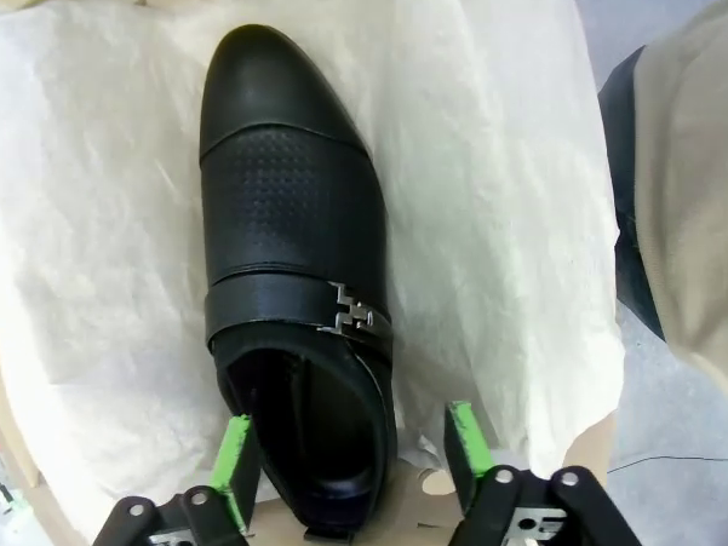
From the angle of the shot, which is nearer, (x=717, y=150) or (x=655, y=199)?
(x=717, y=150)

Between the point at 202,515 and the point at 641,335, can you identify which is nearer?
the point at 202,515

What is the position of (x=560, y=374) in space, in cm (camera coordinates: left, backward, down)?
(-12.7, -25.9, 6.5)

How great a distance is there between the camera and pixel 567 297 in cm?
25.1

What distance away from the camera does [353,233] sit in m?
0.199

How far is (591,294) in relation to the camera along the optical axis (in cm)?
25.1

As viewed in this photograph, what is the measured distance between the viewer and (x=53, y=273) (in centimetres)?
16.2

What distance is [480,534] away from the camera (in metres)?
0.076

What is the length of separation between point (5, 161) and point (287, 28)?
0.175 meters

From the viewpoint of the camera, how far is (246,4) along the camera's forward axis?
23.2 centimetres

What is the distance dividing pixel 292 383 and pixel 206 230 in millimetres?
84

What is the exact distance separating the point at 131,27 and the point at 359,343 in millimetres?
207

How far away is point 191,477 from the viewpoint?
20.7 centimetres

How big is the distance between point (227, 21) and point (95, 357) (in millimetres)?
211

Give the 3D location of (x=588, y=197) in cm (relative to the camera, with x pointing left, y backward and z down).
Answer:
(-13.4, -23.8, -4.6)

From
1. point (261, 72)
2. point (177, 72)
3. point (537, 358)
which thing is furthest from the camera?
point (177, 72)

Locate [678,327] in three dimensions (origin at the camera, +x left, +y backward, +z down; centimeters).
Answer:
(-26.8, -30.4, 4.4)

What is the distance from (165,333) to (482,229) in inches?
6.27

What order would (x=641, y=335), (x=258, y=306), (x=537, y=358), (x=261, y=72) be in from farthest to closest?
(x=641, y=335) > (x=261, y=72) > (x=258, y=306) > (x=537, y=358)

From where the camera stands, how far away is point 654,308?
0.348 meters

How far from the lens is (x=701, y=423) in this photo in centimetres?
116.7

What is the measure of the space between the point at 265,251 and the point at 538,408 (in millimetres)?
124

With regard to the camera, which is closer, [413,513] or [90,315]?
[90,315]
